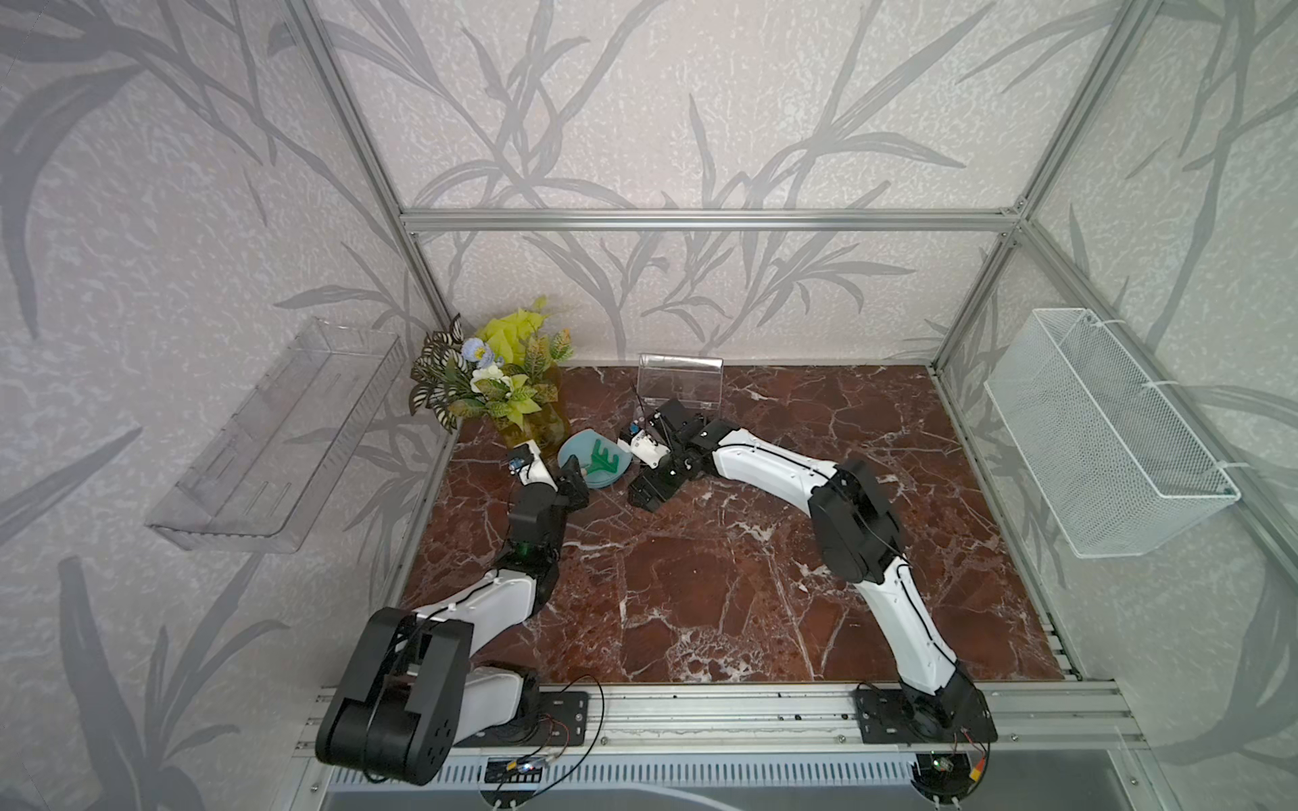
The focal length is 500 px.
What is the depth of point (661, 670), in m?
0.798
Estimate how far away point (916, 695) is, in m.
0.660
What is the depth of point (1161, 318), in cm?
71.3
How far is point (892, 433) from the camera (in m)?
1.103
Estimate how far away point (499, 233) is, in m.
1.001
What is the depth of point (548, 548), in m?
0.707
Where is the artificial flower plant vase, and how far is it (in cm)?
(505, 371), 90.8 cm
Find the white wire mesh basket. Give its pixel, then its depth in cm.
(1136, 486), 60.4 cm
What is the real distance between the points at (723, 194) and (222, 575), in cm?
95.5
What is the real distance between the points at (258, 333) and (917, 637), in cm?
95.0
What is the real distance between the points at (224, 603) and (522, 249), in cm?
74.5
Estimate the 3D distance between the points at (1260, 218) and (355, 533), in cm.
136.0
